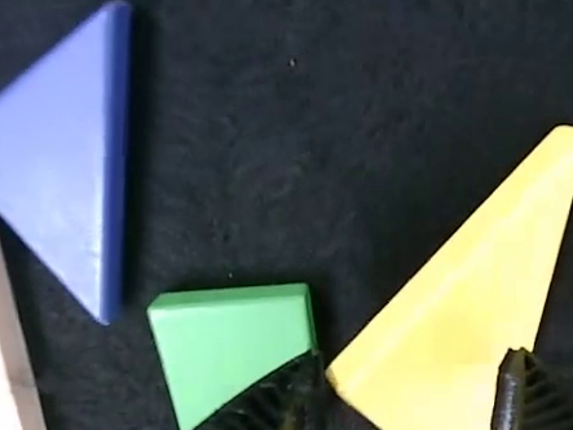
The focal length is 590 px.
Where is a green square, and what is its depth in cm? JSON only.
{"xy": [229, 345], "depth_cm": 12.7}
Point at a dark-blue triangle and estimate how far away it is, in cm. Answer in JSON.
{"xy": [64, 147], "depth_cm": 11.1}
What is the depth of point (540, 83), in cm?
11.0
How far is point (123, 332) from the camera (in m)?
0.137
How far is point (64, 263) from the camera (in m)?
0.121
